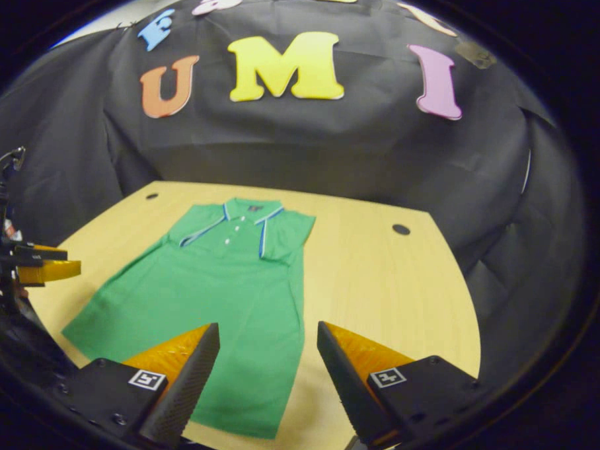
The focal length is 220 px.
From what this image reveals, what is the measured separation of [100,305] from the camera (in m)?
0.23

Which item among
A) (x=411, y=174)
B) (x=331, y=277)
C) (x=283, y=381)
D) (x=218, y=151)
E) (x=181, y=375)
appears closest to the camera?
(x=181, y=375)

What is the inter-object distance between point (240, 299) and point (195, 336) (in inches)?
8.70

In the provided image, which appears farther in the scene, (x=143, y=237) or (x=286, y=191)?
(x=286, y=191)

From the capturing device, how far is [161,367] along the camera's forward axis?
0.06 m

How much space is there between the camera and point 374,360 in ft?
0.28

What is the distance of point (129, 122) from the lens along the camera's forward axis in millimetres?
588

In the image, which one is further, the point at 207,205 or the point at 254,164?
the point at 254,164

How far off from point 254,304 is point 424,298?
316 mm

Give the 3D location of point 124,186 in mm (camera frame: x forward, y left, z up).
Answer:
(739, 832, 234)

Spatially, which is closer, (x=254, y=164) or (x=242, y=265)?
(x=242, y=265)

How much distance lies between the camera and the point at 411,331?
0.27 meters

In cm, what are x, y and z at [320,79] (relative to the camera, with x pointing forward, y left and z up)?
(46.9, -8.2, 47.6)

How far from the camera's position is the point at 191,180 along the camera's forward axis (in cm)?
74.8

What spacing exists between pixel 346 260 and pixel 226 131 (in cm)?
57.7

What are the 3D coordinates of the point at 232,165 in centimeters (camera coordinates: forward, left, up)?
(68.3, 22.9, 24.0)

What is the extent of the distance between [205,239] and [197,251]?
48 mm

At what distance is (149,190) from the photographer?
0.71m

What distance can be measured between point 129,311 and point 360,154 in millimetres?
709

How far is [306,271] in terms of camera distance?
38.7cm

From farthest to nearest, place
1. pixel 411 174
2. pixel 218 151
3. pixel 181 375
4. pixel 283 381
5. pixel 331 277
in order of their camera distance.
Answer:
pixel 218 151, pixel 411 174, pixel 331 277, pixel 283 381, pixel 181 375

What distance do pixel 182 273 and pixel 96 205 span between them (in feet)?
2.58

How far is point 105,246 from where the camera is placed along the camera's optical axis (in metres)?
0.38
